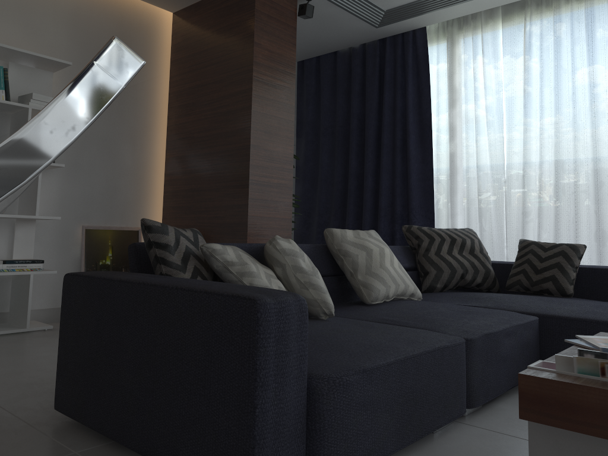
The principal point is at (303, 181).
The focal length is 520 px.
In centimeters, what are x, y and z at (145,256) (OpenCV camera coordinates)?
(-59, 28, 196)

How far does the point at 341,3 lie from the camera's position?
427 cm

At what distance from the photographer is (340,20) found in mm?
4617

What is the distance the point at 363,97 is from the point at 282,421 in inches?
167

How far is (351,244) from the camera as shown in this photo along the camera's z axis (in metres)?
2.70

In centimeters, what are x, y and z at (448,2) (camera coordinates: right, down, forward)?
(116, -144, 420)

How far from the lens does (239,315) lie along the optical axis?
124cm

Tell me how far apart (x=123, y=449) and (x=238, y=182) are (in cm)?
234

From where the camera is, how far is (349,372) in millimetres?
1369

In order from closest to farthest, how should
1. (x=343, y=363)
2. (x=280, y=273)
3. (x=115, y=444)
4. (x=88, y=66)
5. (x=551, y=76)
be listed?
(x=88, y=66) < (x=343, y=363) < (x=115, y=444) < (x=280, y=273) < (x=551, y=76)

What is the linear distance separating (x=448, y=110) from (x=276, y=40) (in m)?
1.63

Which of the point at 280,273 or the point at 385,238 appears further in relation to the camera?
the point at 385,238

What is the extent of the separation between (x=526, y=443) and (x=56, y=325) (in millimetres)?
3110

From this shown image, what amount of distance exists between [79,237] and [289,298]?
313 centimetres

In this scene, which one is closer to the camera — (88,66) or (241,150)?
(88,66)

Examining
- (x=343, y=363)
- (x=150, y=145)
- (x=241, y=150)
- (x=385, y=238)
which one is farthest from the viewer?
(x=385, y=238)

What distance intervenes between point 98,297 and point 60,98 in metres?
1.65

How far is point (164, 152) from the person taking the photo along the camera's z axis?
454 centimetres

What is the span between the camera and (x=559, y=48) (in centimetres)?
400

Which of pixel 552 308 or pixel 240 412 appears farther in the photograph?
pixel 552 308

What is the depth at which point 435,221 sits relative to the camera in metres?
4.58

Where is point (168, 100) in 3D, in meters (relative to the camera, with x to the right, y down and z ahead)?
(-1.15, -0.68, 4.45)

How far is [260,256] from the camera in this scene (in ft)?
7.89
